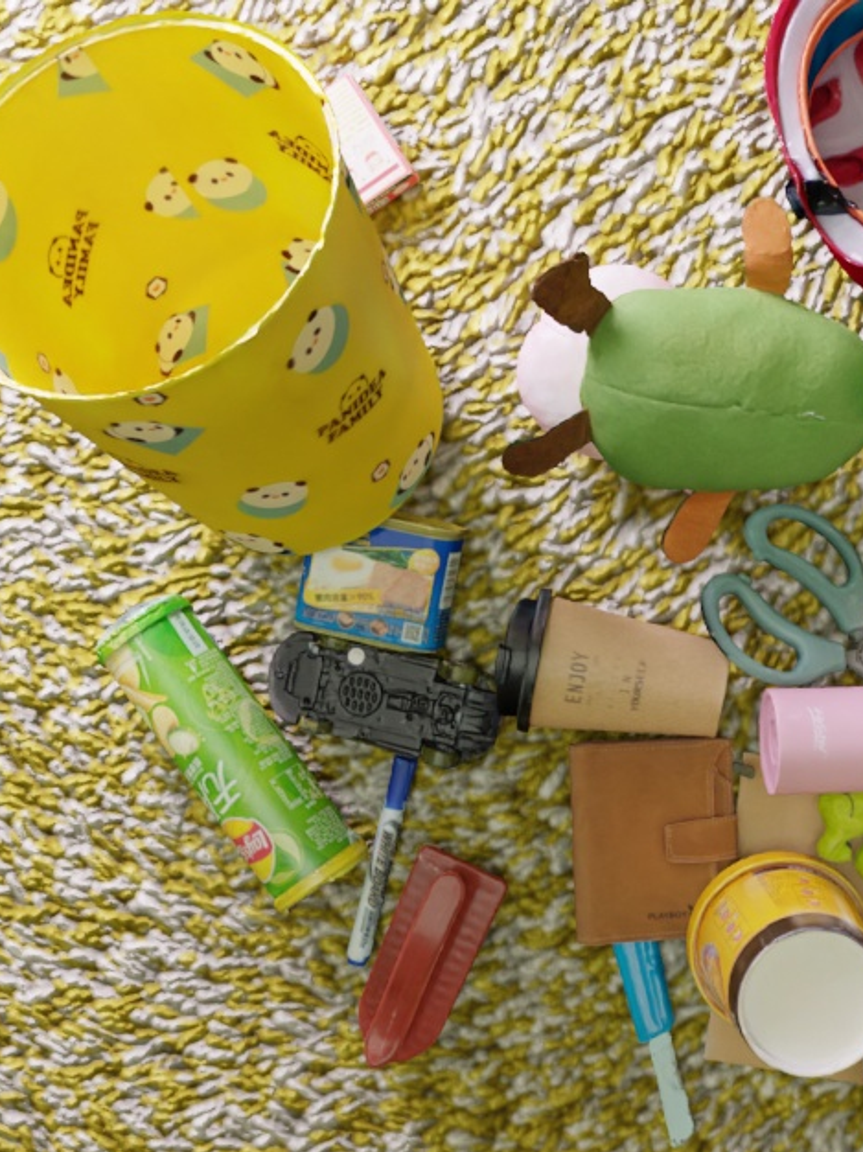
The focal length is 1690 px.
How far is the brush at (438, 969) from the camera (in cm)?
110.5
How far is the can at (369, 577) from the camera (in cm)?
109.5
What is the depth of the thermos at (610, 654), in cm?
106.7
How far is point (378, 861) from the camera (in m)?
1.12
